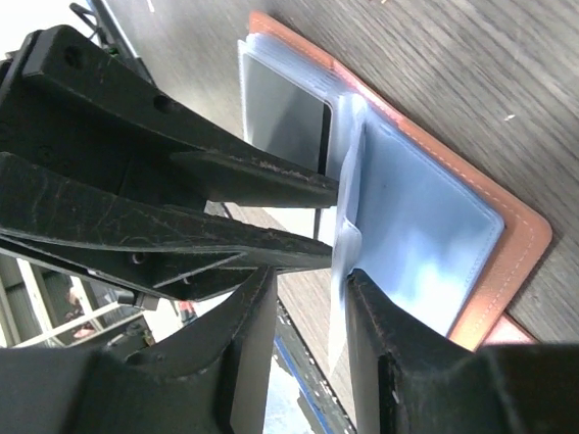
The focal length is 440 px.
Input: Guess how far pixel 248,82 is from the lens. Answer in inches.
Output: Depth: 8.3 inches.
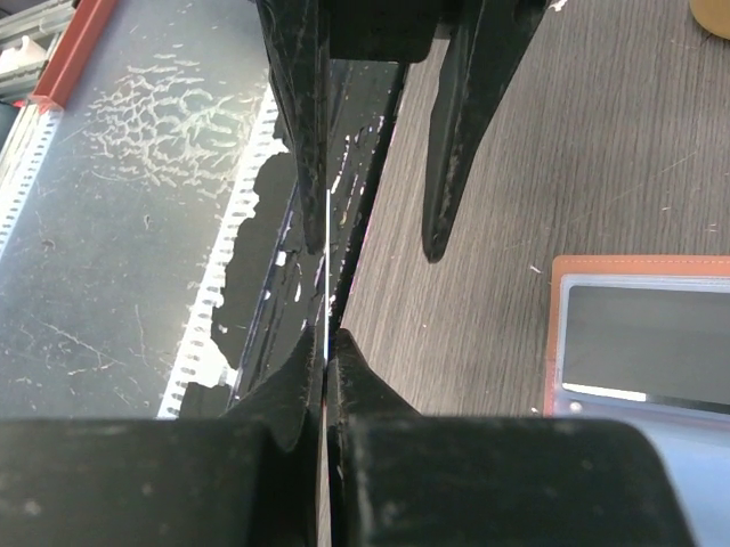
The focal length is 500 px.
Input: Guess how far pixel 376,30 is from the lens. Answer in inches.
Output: Depth: 6.8 inches.
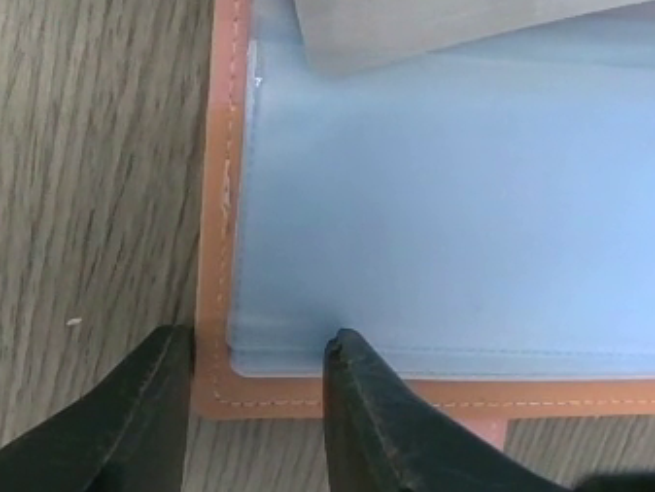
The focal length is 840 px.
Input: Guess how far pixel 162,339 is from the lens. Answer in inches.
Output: Depth: 5.2 inches.
